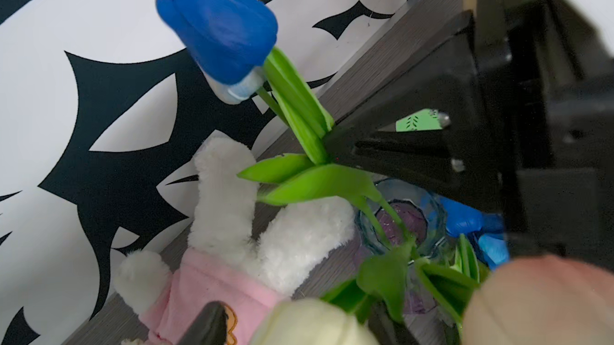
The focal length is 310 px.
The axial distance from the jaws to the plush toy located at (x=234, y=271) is 0.150 m.
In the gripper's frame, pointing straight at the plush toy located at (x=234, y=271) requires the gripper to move down.
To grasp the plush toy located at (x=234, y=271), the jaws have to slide left.
